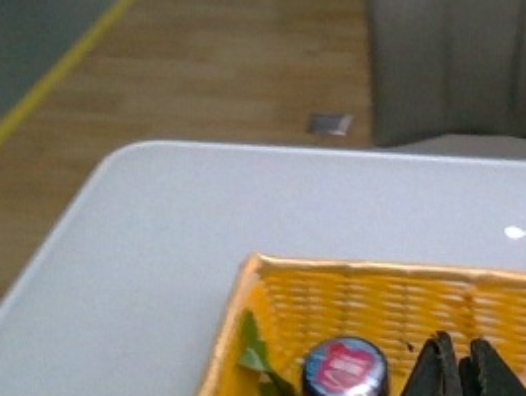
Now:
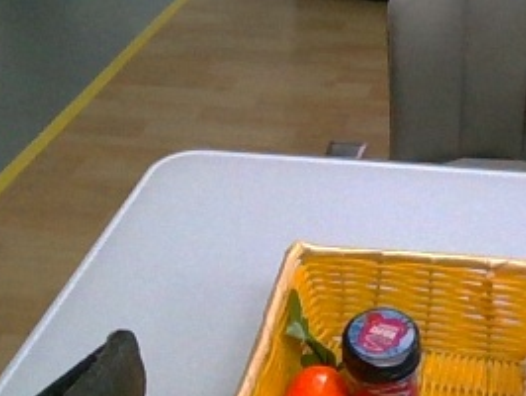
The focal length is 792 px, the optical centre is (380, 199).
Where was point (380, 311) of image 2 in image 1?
[345, 341]
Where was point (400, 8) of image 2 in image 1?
out of view
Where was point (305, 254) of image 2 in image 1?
[263, 268]
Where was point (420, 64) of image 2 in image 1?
[399, 38]
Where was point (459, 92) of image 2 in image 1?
[442, 67]
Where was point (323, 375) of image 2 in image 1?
out of view
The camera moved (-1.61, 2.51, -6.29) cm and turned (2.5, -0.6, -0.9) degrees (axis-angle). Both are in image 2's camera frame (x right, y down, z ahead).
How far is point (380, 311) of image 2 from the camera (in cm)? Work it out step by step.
In image 1: (345, 341)
Lens distortion: small
With the camera's turn undone = (345, 341) rotated by (-2.5, 0.6, 0.9) degrees = (351, 376)
Shift in y = 376 - 311 = 65 px
Pixels from centre = 376 - 199 = 177 px
Depth = (focal length * move down - pixels from centre * move ahead) / shift = (792 * 2.51 - 177 * (-6.29)) / 65 = (1987.92 - (-1113.33)) / 65 = 3101.25 / 65 = 47.7 cm
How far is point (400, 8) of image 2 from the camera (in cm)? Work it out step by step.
In image 1: out of view, so can't triangulate
Depth by eye ≈ 109.7 cm
